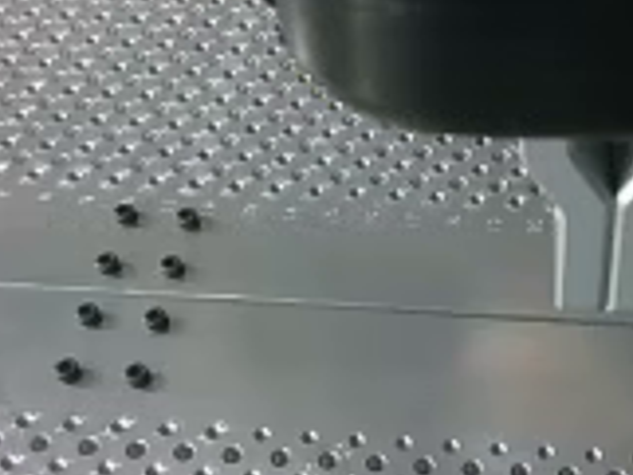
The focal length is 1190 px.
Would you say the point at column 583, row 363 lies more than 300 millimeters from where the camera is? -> Yes.
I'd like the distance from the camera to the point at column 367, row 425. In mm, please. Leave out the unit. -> 508
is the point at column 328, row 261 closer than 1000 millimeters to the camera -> Yes.
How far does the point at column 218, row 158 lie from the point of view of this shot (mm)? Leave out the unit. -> 620
